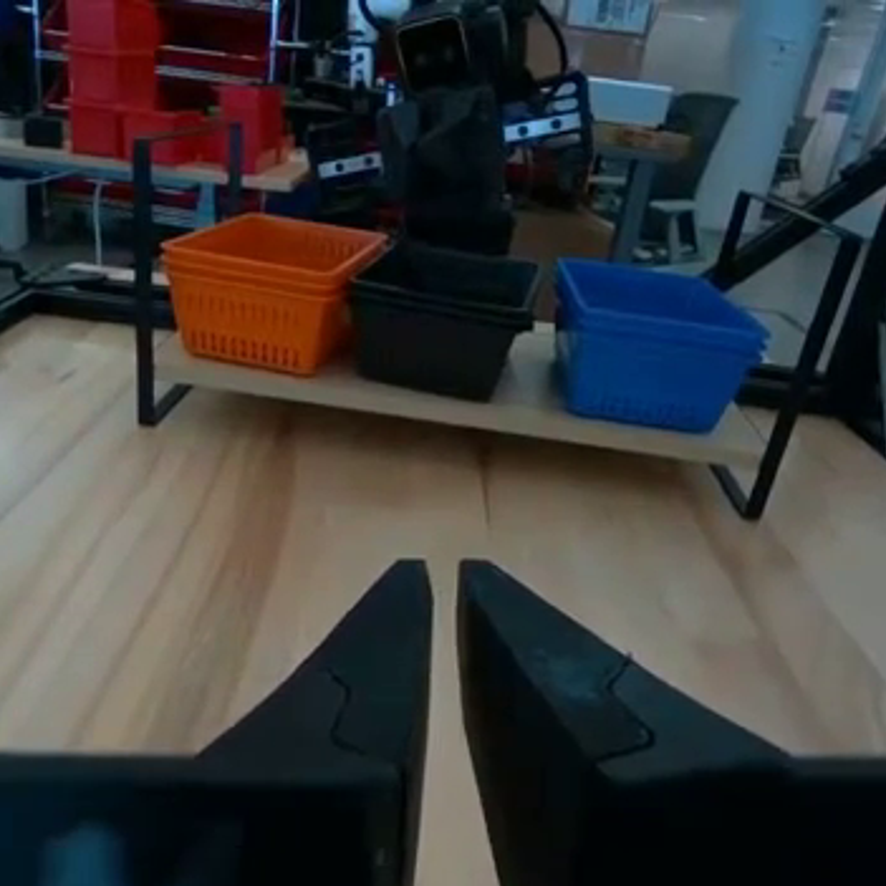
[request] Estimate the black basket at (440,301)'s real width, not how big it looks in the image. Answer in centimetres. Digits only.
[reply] 10.2
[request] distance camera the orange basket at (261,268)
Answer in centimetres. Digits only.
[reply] 49.3
